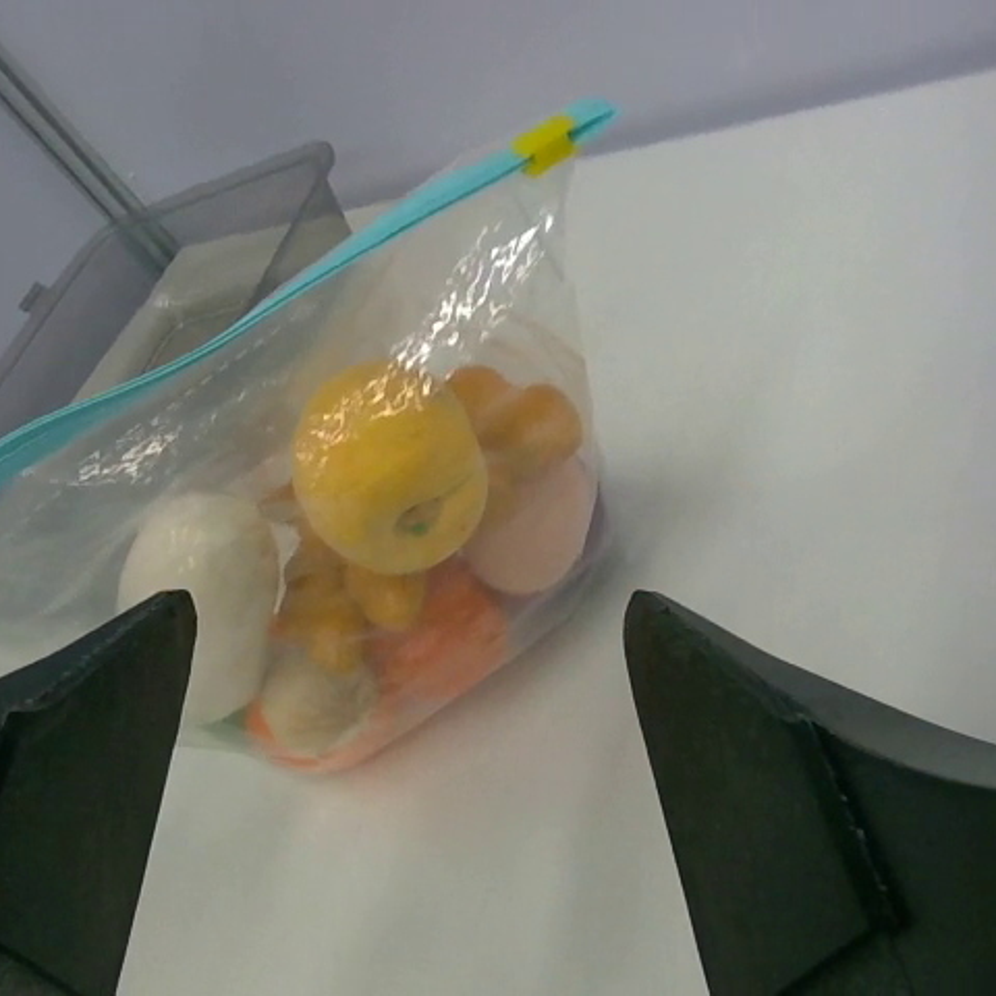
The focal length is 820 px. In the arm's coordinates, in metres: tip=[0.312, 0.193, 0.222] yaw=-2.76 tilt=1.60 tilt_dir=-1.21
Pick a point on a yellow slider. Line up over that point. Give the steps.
Yellow slider: at (546, 142)
Where the gripper would land: (703, 907)
Gap right in the image ≈ 0.048 m, ignoring height (the point only appears left of the landing spot because of the viewpoint)
Gap up in the image ≈ 0.112 m
Image right, in the arm's axes = (cos(yaw), sin(yaw)) = (cos(-2.76), sin(-2.76)) = (-0.928, -0.372)
Image up, in the arm's axes = (-sin(yaw), cos(yaw)) = (0.372, -0.928)
Move = gap right × image right + gap up × image up = 0.048 × (-0.928, -0.372) + 0.112 × (0.372, -0.928) = (-0.003, -0.122) m
Target = tip + move = (0.312, 0.193) + (-0.003, -0.122) = (0.309, 0.071) m
Length of the move = √((-0.003)² + (-0.122)²) = 0.122 m
Lined up before the move (within 0.02 m)? 0.122 ≥ 0.02, so no
